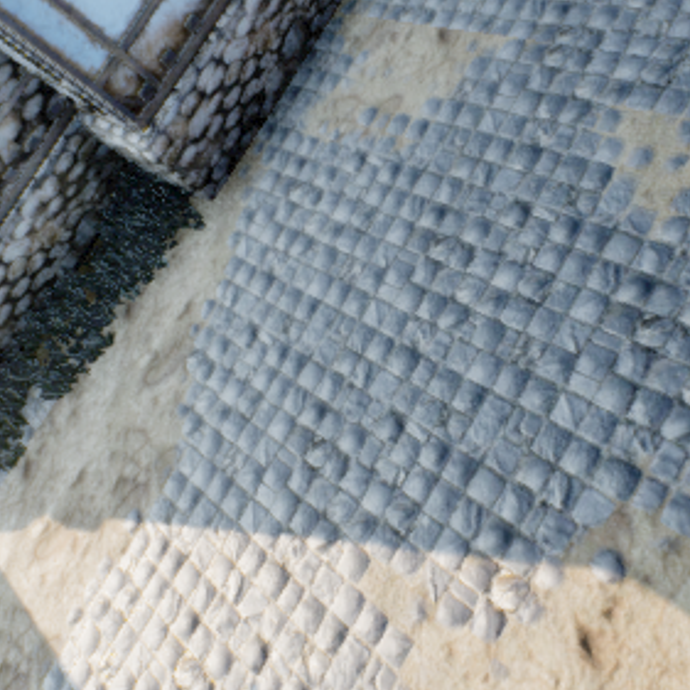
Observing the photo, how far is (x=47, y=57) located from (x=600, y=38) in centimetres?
500

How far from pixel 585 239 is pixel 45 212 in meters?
6.33

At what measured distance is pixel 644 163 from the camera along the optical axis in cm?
580

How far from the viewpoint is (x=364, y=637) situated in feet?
18.8

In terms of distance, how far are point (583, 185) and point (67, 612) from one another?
5989mm

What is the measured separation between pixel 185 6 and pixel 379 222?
3142 mm

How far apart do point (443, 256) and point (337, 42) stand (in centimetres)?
339

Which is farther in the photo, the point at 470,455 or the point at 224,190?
the point at 224,190

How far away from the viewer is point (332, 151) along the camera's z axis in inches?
311

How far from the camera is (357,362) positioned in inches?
264

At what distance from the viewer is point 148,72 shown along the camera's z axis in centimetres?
793

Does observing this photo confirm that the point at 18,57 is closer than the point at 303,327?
No

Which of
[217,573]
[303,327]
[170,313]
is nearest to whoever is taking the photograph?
[217,573]

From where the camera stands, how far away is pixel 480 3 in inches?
295

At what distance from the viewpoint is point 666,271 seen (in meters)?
5.39

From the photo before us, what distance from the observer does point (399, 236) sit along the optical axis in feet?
22.8

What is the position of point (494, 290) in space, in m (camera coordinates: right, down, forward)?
(1.21, -0.45, 6.16)

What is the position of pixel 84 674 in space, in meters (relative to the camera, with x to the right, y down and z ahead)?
(-2.24, 2.83, 7.17)

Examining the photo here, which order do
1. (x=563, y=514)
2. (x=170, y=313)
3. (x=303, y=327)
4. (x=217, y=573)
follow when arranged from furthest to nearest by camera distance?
(x=170, y=313) → (x=303, y=327) → (x=217, y=573) → (x=563, y=514)

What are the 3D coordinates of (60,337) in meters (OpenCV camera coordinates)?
(-3.20, -0.12, 9.13)

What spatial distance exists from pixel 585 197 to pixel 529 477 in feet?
7.29

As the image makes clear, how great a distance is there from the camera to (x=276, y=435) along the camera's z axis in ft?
22.7
